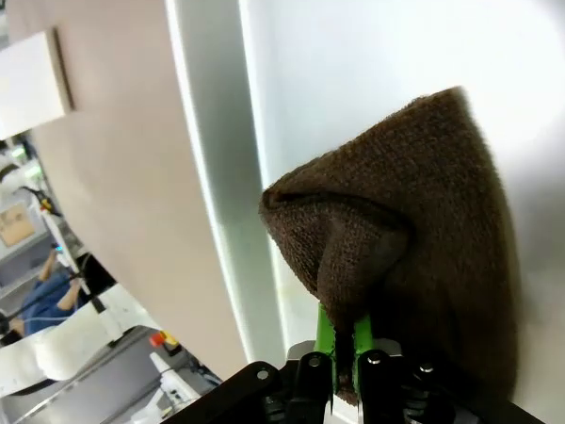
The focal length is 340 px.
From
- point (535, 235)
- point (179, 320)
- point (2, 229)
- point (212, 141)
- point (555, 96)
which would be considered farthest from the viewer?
point (2, 229)

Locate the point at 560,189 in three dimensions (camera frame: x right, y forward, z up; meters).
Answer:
(0.083, 0.078, 0.007)

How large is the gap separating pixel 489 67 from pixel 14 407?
161.83 inches

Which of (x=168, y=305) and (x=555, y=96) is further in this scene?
(x=168, y=305)

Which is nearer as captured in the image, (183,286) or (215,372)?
(183,286)

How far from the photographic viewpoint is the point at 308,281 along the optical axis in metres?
0.136

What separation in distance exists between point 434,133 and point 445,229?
3.2 cm

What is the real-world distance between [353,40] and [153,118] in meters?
0.157

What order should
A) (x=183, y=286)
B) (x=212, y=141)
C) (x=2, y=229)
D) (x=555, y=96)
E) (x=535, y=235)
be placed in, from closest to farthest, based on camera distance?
1. (x=555, y=96)
2. (x=535, y=235)
3. (x=212, y=141)
4. (x=183, y=286)
5. (x=2, y=229)

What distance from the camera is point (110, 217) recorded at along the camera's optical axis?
40.3 cm

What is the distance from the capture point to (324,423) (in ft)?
0.237

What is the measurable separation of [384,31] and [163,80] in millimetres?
139

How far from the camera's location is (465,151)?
93mm

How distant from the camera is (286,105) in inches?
5.36

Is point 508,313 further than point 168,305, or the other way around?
point 168,305

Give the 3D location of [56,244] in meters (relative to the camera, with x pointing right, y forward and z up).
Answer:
(-1.670, 2.163, -0.229)

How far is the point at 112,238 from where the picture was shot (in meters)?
0.448

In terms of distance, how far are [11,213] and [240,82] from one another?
305.1 cm

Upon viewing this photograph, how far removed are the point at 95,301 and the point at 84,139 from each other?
52.1 centimetres

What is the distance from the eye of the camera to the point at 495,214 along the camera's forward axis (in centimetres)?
9.5

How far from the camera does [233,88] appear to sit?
14.3 centimetres

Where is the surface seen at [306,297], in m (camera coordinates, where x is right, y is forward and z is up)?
(0.014, 0.190, -0.048)

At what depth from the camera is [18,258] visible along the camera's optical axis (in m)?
3.725
